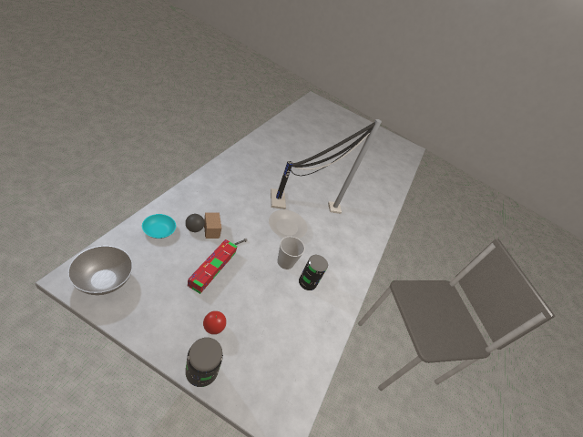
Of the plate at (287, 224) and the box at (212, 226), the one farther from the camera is the plate.
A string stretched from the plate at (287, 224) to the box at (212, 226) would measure 30.8 centimetres.
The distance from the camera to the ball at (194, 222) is 115.0 centimetres.
